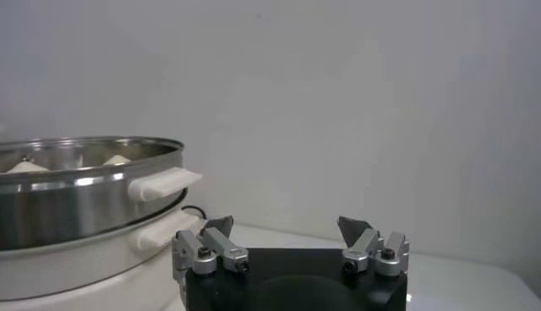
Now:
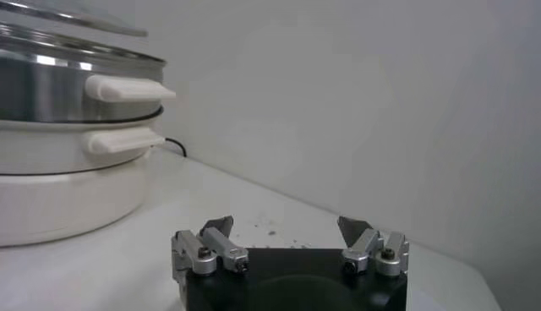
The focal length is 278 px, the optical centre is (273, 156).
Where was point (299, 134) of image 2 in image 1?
[311, 177]
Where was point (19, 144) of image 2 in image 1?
[79, 259]
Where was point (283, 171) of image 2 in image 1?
[303, 214]
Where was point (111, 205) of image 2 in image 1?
[159, 292]
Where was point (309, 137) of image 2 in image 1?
[321, 178]
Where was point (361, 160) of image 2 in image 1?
[374, 189]
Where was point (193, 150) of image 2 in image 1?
[212, 210]
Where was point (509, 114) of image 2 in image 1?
[498, 123]
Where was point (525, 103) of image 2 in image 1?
[509, 111]
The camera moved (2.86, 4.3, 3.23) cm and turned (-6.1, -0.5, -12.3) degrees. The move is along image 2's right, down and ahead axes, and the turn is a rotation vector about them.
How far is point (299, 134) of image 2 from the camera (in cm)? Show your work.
Match in image 1: (311, 177)
Lens distortion: small
With the camera's turn undone = (311, 177) rotated by (6.1, 0.5, 12.3) degrees = (311, 155)
Disparity in y = 155 - 134 = 21 px
Pixels from centre = 155 - 156 = -1 px
Depth = (focal length × move down - pixels from centre × move ahead) / disparity = (278 × 4.3 - (-1) × 3.23) / 21 = (1195.4 - (-3.23)) / 21 = 1198.63 / 21 = 57.1 cm
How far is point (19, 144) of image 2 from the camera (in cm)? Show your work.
Match in image 1: (79, 259)
Lens distortion: small
With the camera's turn undone = (79, 259) rotated by (6.1, 0.5, 12.3) degrees = (74, 185)
Disparity in x = 74 - 19 = 55 px
Pixels from centre = 74 - 273 = -199 px
Depth = (focal length × move right - pixels from centre × move ahead) / disparity = (278 × 2.86 - (-199) × 3.23) / 55 = (795.08 - (-642.77)) / 55 = 1437.85 / 55 = 26.1 cm
